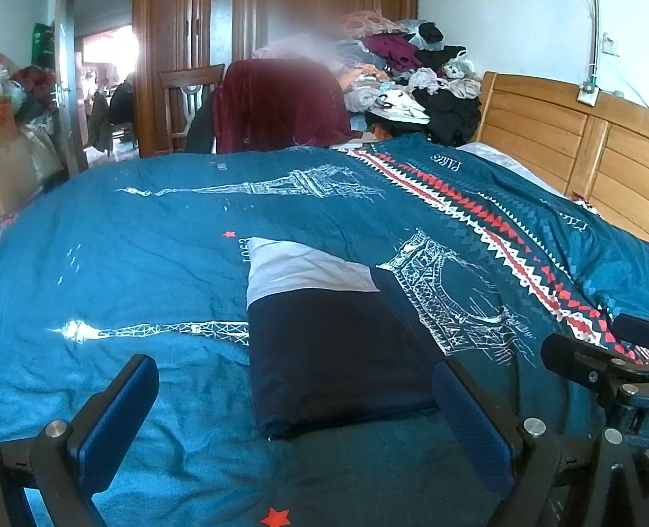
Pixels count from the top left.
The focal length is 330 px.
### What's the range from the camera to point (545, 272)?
about 61.5 cm

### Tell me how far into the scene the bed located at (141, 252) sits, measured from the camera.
about 58.8 cm

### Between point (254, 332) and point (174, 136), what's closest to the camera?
point (254, 332)

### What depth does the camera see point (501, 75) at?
about 125.0 cm

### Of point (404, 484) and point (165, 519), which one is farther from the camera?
point (404, 484)

